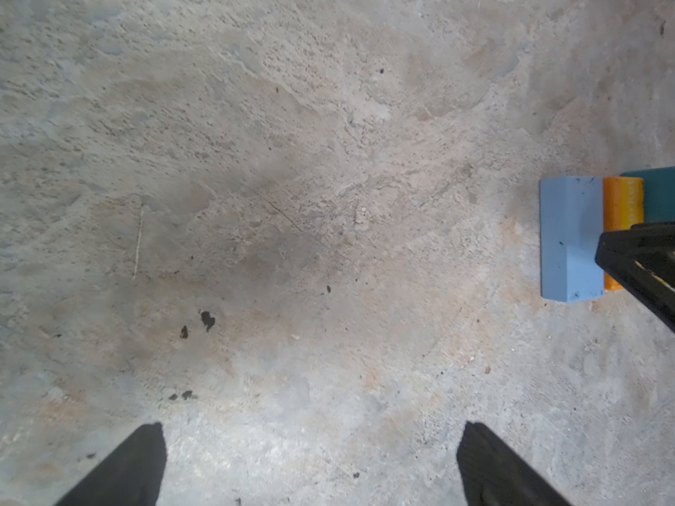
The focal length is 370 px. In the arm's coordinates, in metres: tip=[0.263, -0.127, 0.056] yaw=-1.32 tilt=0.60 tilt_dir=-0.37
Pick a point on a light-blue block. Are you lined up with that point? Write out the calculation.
Light-blue block: at (572, 196)
Where the gripper would land if it went straight down: (259, 374)
Offset right in the picture ≈ 0.160 m
Offset up in the picture ≈ 0.069 m
Picture right, in the arm's axes = (cos(yaw), sin(yaw)) = (cos(-1.32), sin(-1.32)) = (0.248, -0.969)
Picture up, in the arm's axes = (-sin(yaw), cos(yaw)) = (0.969, 0.248)
Move = offset right × picture right + offset up × picture up = 0.160 × (0.248, -0.969) + 0.069 × (0.969, 0.248) = (0.107, -0.138) m
Goal = tip + move = (0.263, -0.127) + (0.107, -0.138) = (0.370, -0.265) m
Length of the move = √(0.107² + (-0.138)²) = 0.175 m
Lined up (within 0.02 m)? 0.175 ≥ 0.02, so no
